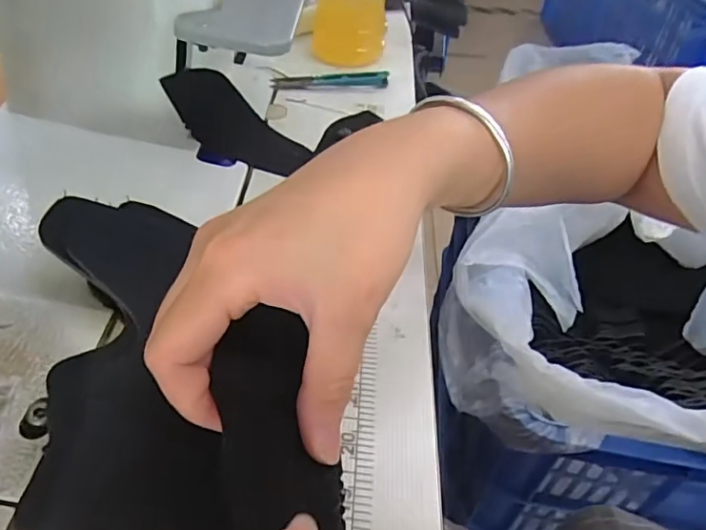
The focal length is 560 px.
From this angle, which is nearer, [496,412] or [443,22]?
[496,412]

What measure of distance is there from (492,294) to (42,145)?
40.6cm

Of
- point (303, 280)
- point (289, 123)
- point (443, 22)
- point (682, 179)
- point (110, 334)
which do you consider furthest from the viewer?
point (443, 22)

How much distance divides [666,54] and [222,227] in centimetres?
210.9

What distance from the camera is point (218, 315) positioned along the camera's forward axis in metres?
0.179

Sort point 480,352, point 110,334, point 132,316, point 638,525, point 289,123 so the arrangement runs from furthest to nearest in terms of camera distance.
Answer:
1. point 480,352
2. point 289,123
3. point 638,525
4. point 110,334
5. point 132,316

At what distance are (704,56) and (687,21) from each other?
0.211 meters

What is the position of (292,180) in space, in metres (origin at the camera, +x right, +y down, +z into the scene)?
(-0.022, -0.030, 0.199)

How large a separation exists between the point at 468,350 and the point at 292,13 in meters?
0.335

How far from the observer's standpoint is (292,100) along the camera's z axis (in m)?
0.474

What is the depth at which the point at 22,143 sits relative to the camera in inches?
14.39

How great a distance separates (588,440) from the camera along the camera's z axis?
1.527ft

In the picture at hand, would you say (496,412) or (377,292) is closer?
(377,292)

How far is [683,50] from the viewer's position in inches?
71.44

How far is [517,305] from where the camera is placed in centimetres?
55.0

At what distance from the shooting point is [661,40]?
1.935 metres

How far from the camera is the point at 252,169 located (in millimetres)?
390

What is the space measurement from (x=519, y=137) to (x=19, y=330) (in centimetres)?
24.3

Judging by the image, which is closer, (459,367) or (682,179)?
(682,179)

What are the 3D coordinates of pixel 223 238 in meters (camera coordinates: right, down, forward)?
(-0.042, -0.009, 0.179)

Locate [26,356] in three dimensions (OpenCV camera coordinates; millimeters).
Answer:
(-143, 40, 236)

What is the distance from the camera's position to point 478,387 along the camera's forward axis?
0.506 metres

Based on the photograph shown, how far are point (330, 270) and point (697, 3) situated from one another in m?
2.151
